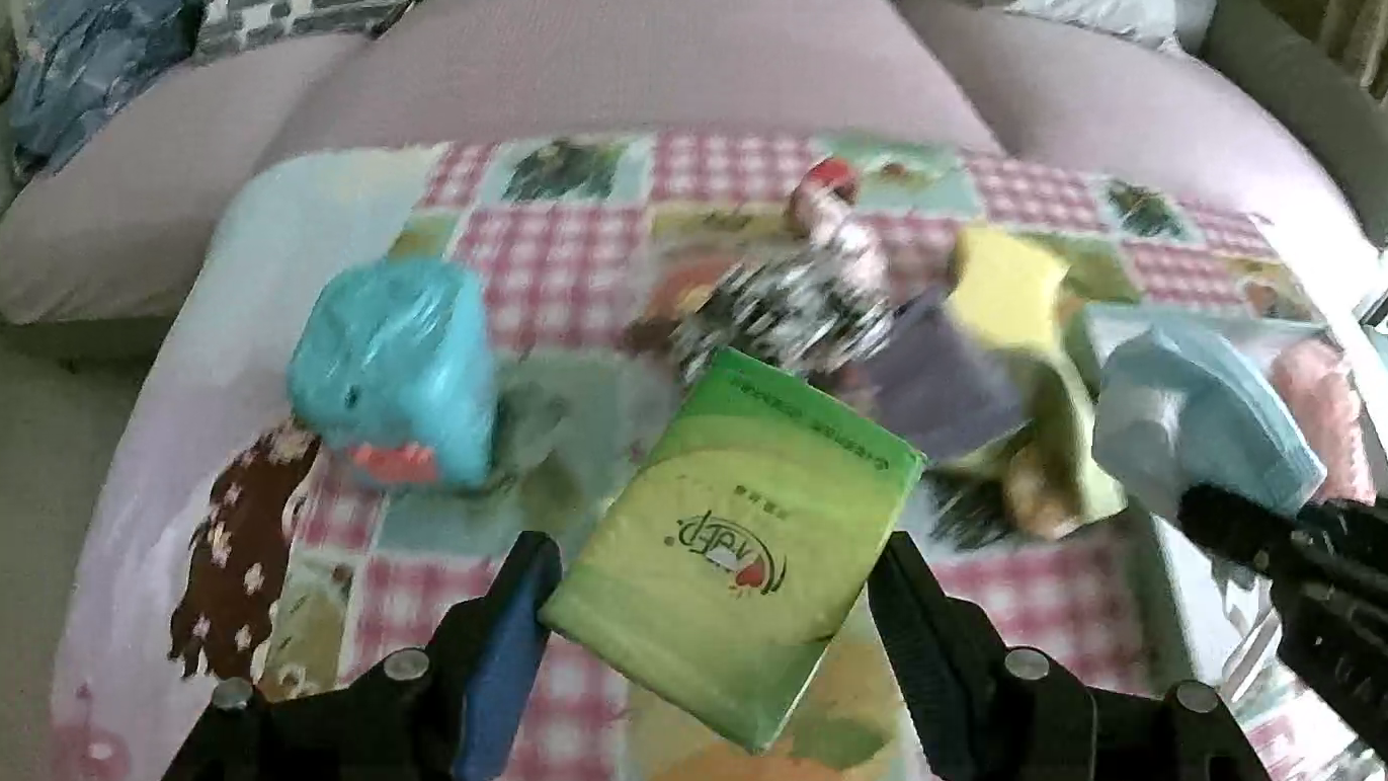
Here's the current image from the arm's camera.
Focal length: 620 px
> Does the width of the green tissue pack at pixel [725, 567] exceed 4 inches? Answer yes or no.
no
